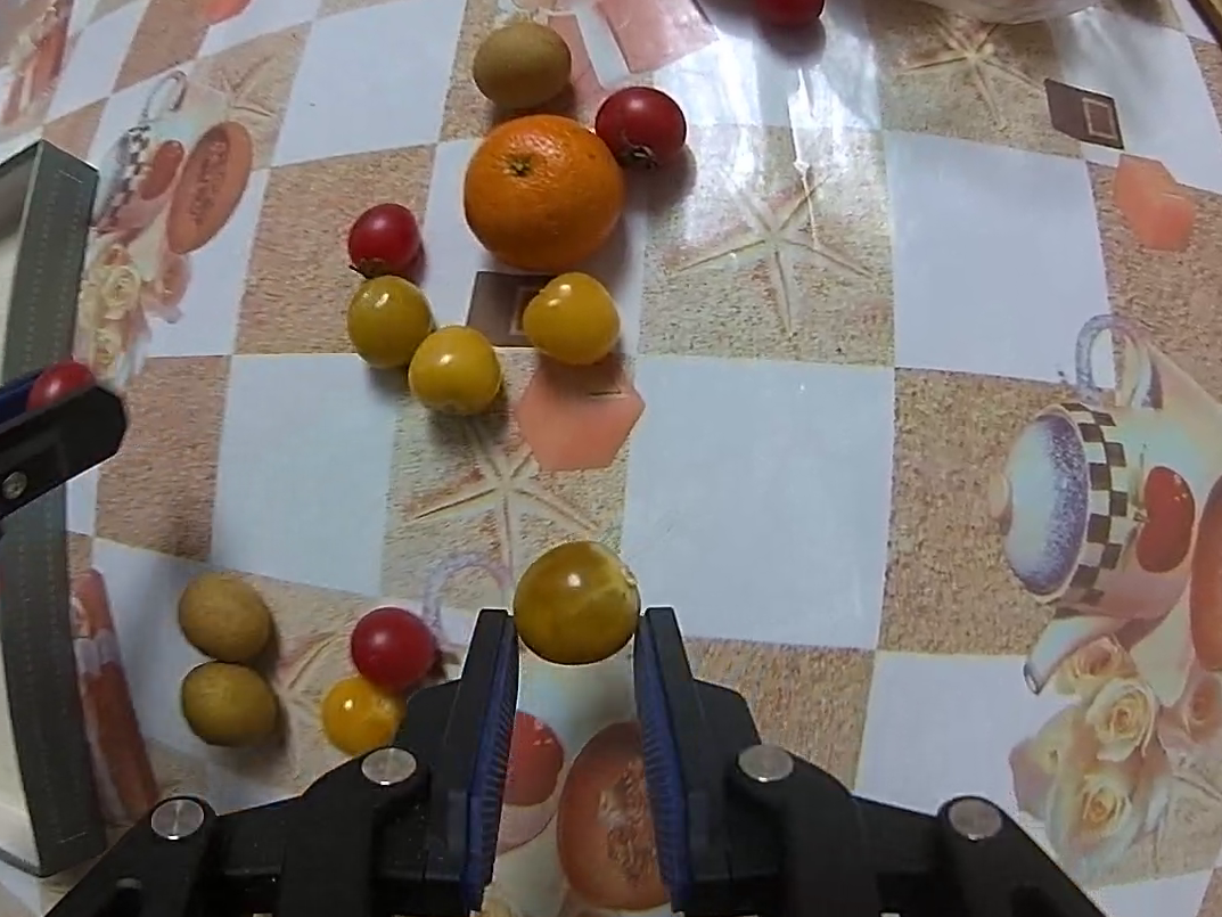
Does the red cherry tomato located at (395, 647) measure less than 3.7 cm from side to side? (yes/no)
yes
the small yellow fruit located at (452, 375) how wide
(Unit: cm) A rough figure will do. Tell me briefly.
About 2 cm.
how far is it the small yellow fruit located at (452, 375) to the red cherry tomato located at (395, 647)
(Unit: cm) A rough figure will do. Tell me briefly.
About 7 cm.
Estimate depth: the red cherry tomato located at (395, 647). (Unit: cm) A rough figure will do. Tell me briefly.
16 cm, roughly.
